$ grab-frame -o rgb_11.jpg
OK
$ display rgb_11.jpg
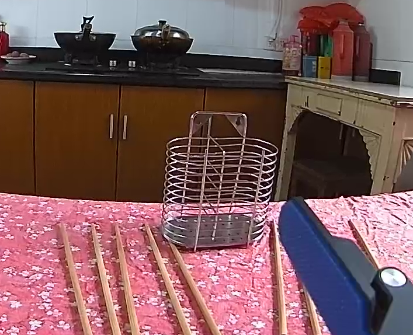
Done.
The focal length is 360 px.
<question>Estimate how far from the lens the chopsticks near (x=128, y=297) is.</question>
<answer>34 cm.</answer>
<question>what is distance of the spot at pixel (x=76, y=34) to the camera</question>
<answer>149 cm.</answer>
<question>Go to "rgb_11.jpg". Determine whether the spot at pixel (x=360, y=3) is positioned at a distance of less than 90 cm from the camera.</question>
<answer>Nope.</answer>
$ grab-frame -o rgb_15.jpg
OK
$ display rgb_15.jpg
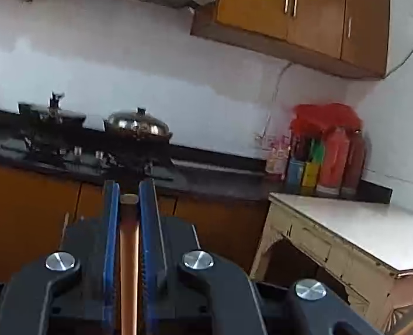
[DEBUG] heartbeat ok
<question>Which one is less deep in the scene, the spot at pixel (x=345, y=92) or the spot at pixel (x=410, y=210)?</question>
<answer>The spot at pixel (x=410, y=210).</answer>
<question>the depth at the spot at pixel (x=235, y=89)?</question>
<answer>198 cm.</answer>
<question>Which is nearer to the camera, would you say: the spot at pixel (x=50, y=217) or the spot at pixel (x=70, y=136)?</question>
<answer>The spot at pixel (x=50, y=217).</answer>
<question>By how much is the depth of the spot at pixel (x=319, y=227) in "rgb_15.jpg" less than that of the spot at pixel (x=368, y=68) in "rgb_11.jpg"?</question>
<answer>87 cm.</answer>
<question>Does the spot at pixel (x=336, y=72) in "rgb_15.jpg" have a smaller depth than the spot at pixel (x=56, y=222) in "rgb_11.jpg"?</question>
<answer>Nope.</answer>
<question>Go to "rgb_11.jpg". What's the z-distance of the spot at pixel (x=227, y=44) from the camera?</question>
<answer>208 cm.</answer>
